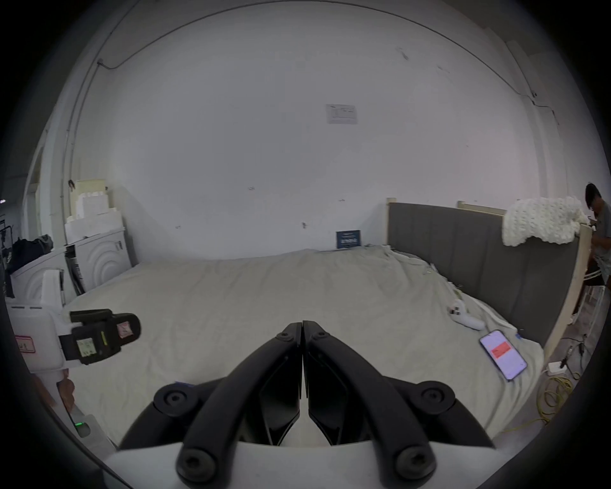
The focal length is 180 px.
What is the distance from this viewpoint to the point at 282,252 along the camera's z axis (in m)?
1.267

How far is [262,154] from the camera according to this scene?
109.8cm

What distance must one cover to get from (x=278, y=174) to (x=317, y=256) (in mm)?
596

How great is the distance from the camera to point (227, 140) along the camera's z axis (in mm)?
1052

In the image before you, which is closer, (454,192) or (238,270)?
(238,270)

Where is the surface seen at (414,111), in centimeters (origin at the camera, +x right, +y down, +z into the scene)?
(88.9, -108.9, 103.8)

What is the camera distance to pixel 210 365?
13.31 inches

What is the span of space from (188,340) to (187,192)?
3.652 ft

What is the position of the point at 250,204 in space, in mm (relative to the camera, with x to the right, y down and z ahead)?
(-376, -273, 1179)

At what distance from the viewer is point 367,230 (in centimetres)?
126.1

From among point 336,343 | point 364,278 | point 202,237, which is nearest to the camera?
point 336,343

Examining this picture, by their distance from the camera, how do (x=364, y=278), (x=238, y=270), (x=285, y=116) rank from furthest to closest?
(x=285, y=116) > (x=238, y=270) > (x=364, y=278)

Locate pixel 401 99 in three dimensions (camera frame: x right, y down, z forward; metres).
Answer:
(0.775, -1.177, 1.009)

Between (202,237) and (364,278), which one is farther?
(202,237)

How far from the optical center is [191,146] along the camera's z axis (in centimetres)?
103.4

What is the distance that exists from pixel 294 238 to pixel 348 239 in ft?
1.268

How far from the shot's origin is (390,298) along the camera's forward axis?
1.831 ft

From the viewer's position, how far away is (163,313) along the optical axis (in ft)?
1.698

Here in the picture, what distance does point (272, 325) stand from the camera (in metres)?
0.494

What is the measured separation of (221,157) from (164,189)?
552mm

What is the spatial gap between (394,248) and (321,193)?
598 millimetres

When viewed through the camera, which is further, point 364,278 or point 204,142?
point 204,142

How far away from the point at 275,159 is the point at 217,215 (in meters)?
0.564
